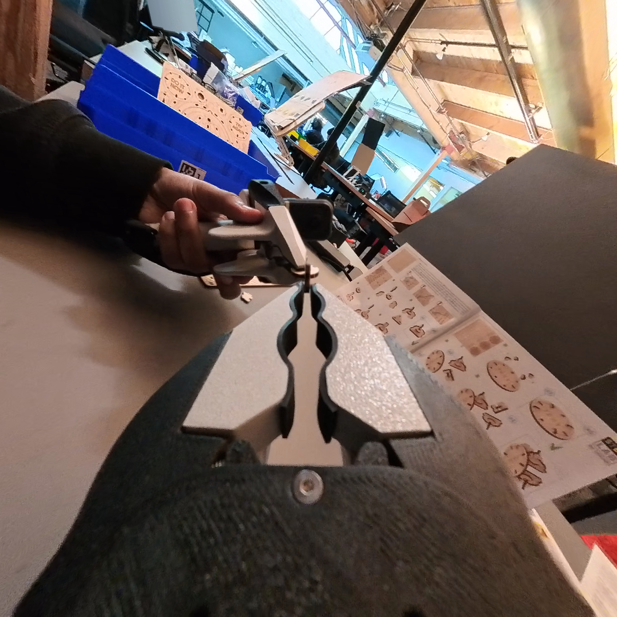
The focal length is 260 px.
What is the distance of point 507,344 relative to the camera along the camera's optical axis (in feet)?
0.987

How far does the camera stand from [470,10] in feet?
11.929

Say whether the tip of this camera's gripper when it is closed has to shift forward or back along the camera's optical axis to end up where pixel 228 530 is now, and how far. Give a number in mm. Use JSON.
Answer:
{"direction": "back", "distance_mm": 108}

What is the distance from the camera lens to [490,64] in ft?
13.831

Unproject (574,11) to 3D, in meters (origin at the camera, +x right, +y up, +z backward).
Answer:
(2.104, 2.354, -2.051)

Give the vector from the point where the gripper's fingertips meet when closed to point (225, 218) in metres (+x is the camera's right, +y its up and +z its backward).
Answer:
(-0.074, 0.066, -0.078)

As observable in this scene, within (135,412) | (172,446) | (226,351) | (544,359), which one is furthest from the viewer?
(544,359)

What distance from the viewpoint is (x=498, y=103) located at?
4463mm

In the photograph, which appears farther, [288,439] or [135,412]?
[288,439]

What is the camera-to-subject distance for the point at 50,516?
0.119m

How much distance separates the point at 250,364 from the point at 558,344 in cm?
36.9

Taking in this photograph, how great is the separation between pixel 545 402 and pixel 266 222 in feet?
1.060

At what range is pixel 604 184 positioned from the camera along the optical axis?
35.7 centimetres

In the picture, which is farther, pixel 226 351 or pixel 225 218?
pixel 225 218

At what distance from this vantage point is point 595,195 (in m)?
0.356

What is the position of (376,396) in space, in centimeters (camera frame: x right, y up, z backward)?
(1.9, -2.5, -7.2)

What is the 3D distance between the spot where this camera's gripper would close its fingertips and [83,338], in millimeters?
164

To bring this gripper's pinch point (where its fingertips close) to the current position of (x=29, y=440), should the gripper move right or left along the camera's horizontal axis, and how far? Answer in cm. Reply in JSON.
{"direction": "left", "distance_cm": 14.2}

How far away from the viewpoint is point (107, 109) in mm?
345

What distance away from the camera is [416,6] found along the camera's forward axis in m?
1.274

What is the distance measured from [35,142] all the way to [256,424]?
26.9 centimetres

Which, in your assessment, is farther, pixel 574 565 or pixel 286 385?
pixel 574 565

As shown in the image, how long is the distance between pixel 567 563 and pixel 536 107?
19.263 ft

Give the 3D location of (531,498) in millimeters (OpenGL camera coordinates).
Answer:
(207, -177, -241)

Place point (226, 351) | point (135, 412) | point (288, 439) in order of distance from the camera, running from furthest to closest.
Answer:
point (288, 439)
point (135, 412)
point (226, 351)

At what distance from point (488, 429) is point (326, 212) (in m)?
0.294

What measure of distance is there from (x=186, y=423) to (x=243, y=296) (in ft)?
0.872
